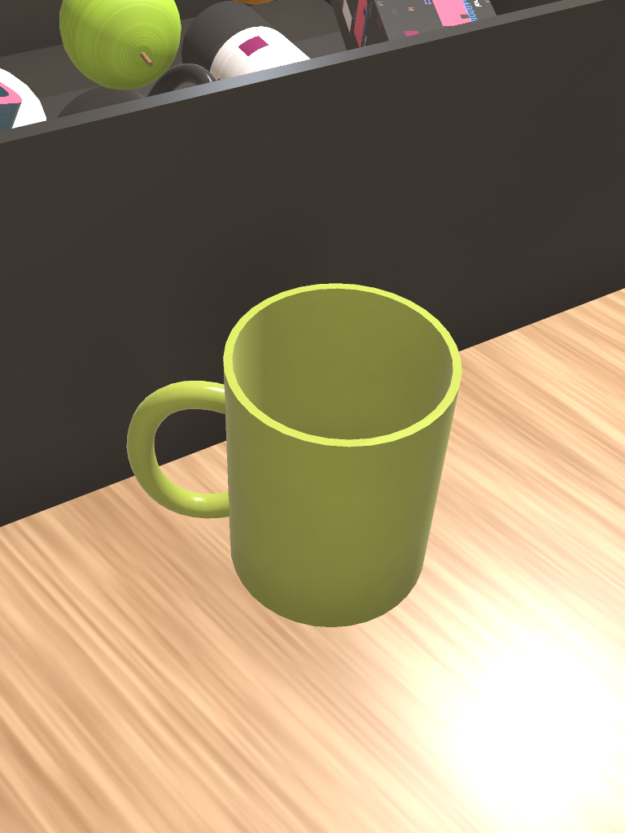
Is the spot at 328,207 less than 50 centimeters out from the lens?
A. No B. Yes
B. Yes
Is the spot at 324,358 less than 20 centimeters out from the lens?
A. No B. Yes
A. No
Is the mug at 312,492 less than 19 centimeters out from the lens?
A. Yes B. No
B. No
Is the spot at 15,124 less than 120 centimeters out from the lens?
A. No B. Yes
B. Yes
Is the spot at 142,714 less than 70 centimeters out from the lens?
A. Yes B. No
A. Yes
Is the spot at 236,268 less than 70 centimeters out from the lens?
A. Yes B. No
A. Yes
I want to know how far the spot at 15,124 is from the mug at 312,492.
A. 9.6 centimeters B. 16.1 centimeters C. 27.0 centimeters
C. 27.0 centimeters
